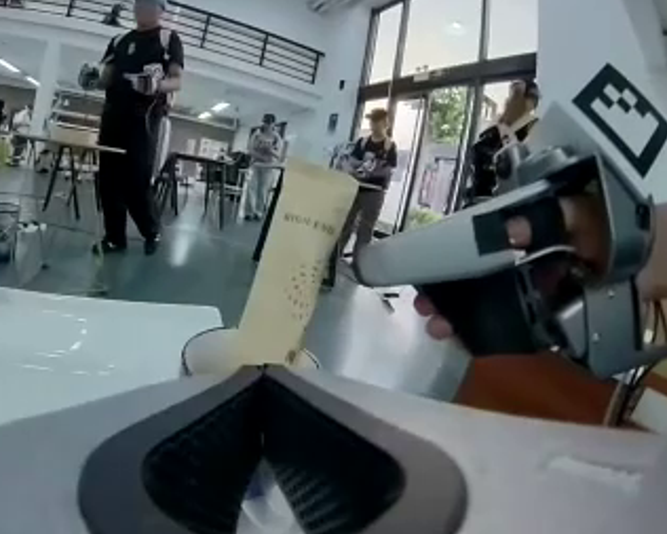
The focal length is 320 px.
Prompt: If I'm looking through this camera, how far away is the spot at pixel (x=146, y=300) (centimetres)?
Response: 132.4

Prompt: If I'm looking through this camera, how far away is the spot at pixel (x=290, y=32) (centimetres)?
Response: 538.6

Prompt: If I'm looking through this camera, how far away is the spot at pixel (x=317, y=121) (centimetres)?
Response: 613.3

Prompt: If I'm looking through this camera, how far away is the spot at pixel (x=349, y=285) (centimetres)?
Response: 246.6

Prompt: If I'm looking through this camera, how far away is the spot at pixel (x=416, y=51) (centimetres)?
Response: 447.7

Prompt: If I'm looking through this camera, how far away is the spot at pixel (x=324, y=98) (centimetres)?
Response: 602.1

